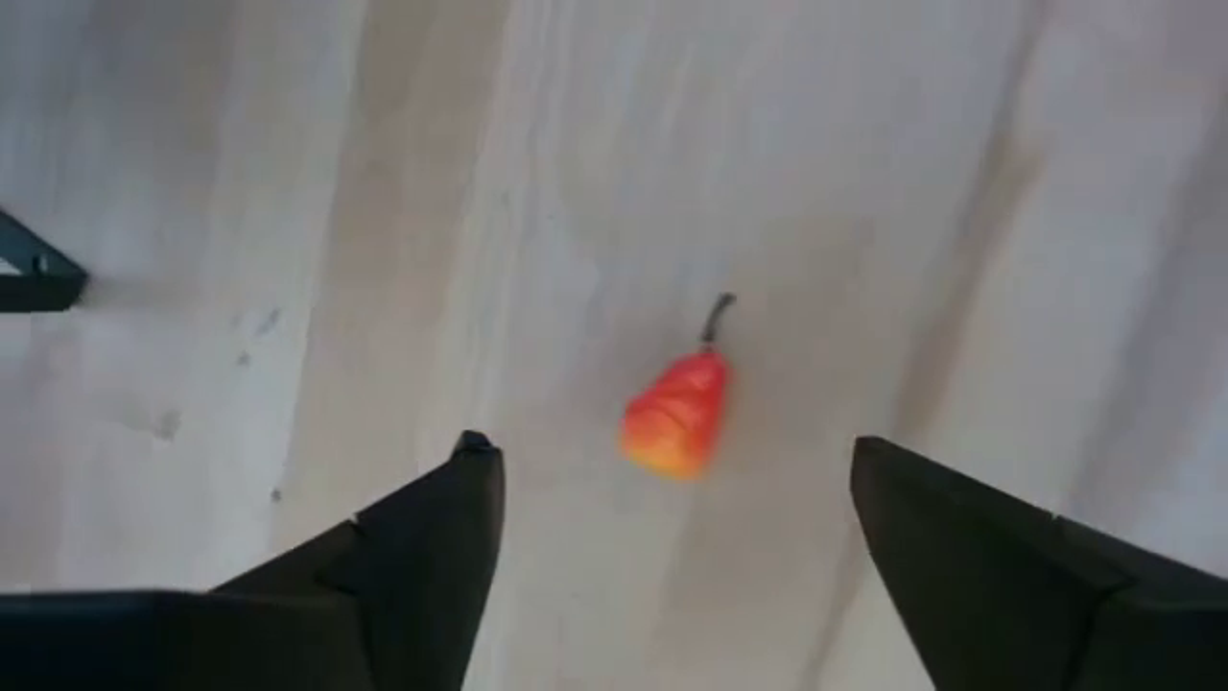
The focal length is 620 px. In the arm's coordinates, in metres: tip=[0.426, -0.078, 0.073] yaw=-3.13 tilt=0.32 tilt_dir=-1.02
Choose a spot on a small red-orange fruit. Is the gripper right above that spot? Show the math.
Small red-orange fruit: at (676, 415)
Spot straight below the gripper: (692, 410)
Gap right in the image ≈ -0.005 m
Gap up in the image ≈ -0.002 m
Image right, in the arm's axes = (cos(yaw), sin(yaw)) = (cos(-3.13), sin(-3.13)) = (-1.000, -0.012)
Image up, in the arm's axes = (-sin(yaw), cos(yaw)) = (0.012, -1.000)
Move = gap right · image right + gap up · image up = -0.005 · (-1.000, -0.012) + (-0.002) · (0.012, -1.000) = (0.005, 0.002) m
Target = tip + move = (0.426, -0.078) + (0.005, 0.002) = (0.431, -0.076) m
Length of the move = √(0.005² + 0.002²) = 0.005 m
Lined up (within 0.02 m)? 0.005 < 0.02, so yes
